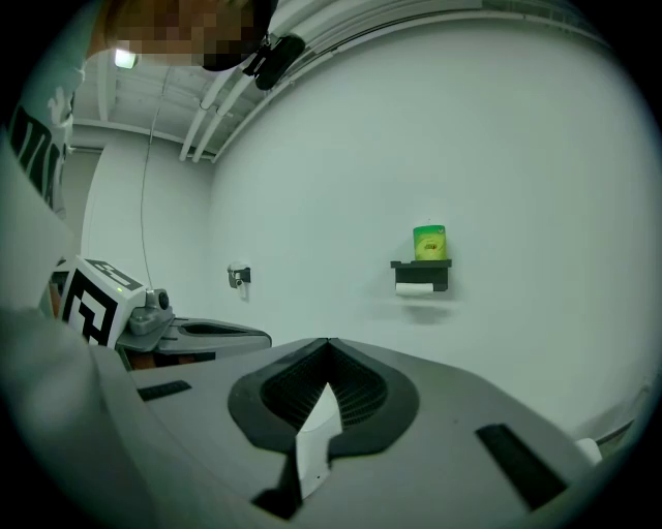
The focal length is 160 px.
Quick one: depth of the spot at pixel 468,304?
37.8 cm
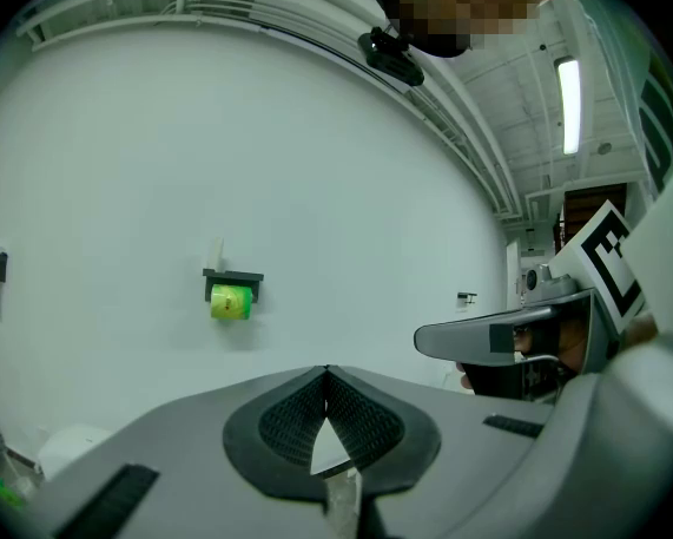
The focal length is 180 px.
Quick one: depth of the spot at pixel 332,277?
71.8 cm
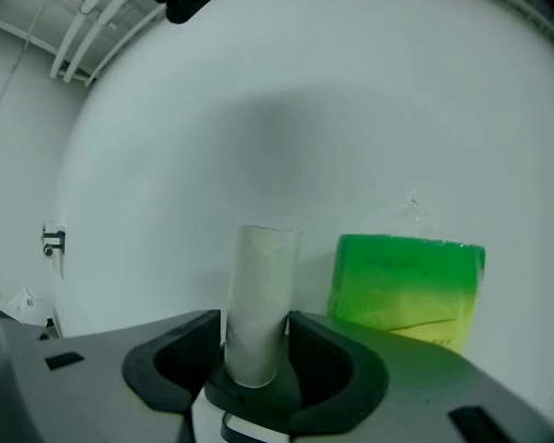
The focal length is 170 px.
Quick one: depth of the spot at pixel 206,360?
7.0 cm
